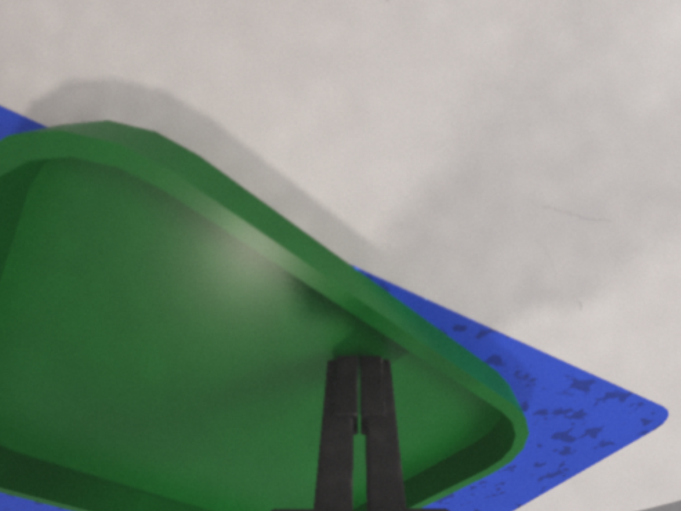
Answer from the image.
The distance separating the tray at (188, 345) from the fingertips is 6.9 centimetres.
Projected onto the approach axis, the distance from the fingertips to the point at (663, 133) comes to 1.2 centimetres.
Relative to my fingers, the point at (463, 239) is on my right.
